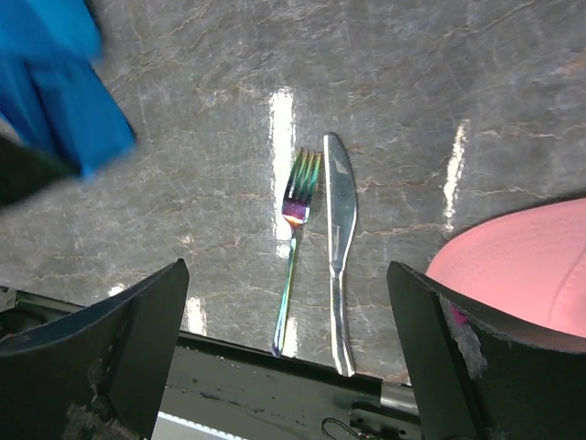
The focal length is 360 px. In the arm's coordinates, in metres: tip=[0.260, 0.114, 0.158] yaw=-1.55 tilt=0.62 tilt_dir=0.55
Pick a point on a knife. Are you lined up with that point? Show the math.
Knife: at (341, 190)
Where the gripper would land if lowered vertically: (350, 189)
Gap right in the image ≈ -0.007 m
Gap up in the image ≈ -0.001 m
Image right, in the arm's axes = (cos(yaw), sin(yaw)) = (cos(-1.55), sin(-1.55)) = (0.021, -1.000)
Image up, in the arm's axes = (-sin(yaw), cos(yaw)) = (1.000, 0.021)
Move = gap right × image right + gap up × image up = -0.007 × (0.021, -1.000) + (-0.001) × (1.000, 0.021) = (-0.001, 0.007) m
New position = tip + move = (0.260, 0.114) + (-0.001, 0.007) = (0.259, 0.121) m
Distance to move = √((-0.001)² + 0.007²) = 0.007 m
Lined up (within 0.02 m)? 0.007 < 0.02, so yes
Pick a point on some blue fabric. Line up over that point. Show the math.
Blue fabric: at (56, 103)
Where the gripper would land if lowered vertically: (350, 189)
Gap right in the image ≈ -0.267 m
Gap up in the image ≈ 0.065 m
Image right, in the arm's axes = (cos(yaw), sin(yaw)) = (cos(-1.55), sin(-1.55)) = (0.021, -1.000)
Image up, in the arm's axes = (-sin(yaw), cos(yaw)) = (1.000, 0.021)
Move = gap right × image right + gap up × image up = -0.267 × (0.021, -1.000) + 0.065 × (1.000, 0.021) = (0.059, 0.268) m
New position = tip + move = (0.260, 0.114) + (0.059, 0.268) = (0.319, 0.382) m
Distance to move = √(0.059² + 0.268²) = 0.274 m
Lined up before moving (within 0.02 m)? 0.274 ≥ 0.02, so no
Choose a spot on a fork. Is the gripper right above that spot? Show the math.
Fork: at (304, 174)
Where the gripper would land if lowered vertically: (350, 189)
Gap right in the image ≈ -0.037 m
Gap up in the image ≈ 0.010 m
Image right, in the arm's axes = (cos(yaw), sin(yaw)) = (cos(-1.55), sin(-1.55)) = (0.021, -1.000)
Image up, in the arm's axes = (-sin(yaw), cos(yaw)) = (1.000, 0.021)
Move = gap right × image right + gap up × image up = -0.037 × (0.021, -1.000) + 0.010 × (1.000, 0.021) = (0.009, 0.037) m
New position = tip + move = (0.260, 0.114) + (0.009, 0.037) = (0.269, 0.151) m
Distance to move = √(0.009² + 0.037²) = 0.038 m
Lined up (within 0.02 m)? 0.038 ≥ 0.02, so no
